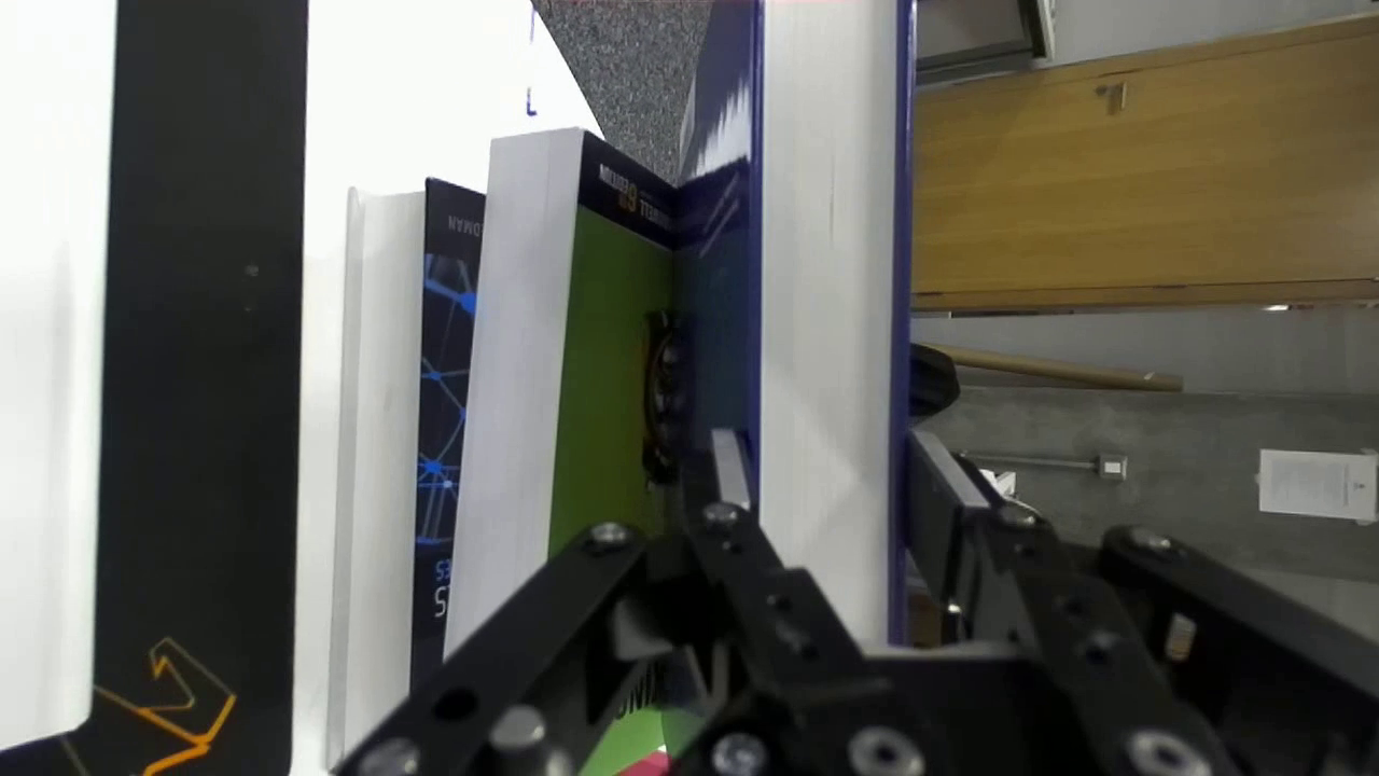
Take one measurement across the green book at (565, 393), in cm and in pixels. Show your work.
Physical span ≈ 8.0 cm
Edge pixels: (470, 385), (663, 402)
Apparent span = √((663 − 470)² + (402 − 385)²) = 194 px
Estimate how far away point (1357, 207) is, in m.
2.758
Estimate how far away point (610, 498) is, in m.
0.293
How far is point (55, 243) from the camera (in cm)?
18.2
